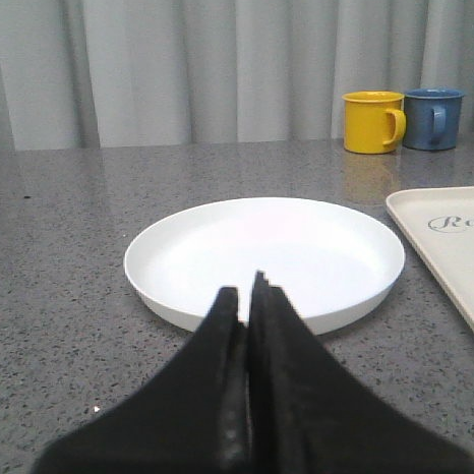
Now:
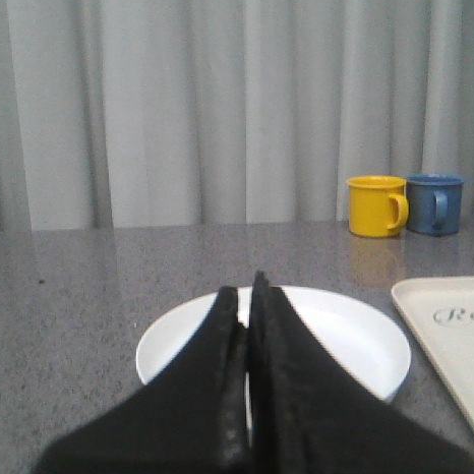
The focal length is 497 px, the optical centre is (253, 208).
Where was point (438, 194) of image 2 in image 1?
[437, 108]
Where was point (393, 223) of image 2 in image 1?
[389, 138]
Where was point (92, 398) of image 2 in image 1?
[81, 301]
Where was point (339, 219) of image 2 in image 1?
[333, 137]
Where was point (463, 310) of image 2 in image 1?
[458, 218]
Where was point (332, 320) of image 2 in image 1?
[325, 229]
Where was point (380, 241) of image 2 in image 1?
[376, 157]
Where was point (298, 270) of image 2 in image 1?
[291, 184]
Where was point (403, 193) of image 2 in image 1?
[400, 108]
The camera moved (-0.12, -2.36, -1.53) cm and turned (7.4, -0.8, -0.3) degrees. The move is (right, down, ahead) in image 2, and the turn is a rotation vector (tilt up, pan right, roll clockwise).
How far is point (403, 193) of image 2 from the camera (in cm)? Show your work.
Match in image 1: (400, 108)
Lens distortion: small
Without the rotation = (400, 108) rotated by (-7.4, 0.8, 0.3) degrees = (405, 174)
Shift in y = 174 - 193 = -19 px
Pixels from centre = 174 - 208 = -34 px
Depth = (focal length * move down - pixels from centre * move ahead) / shift = (497 * (-2.36) - (-34) * (-1.53)) / (-19) = (-1172.92 - 52.02) / (-19) = -1224.94 / (-19) = 64.5 cm
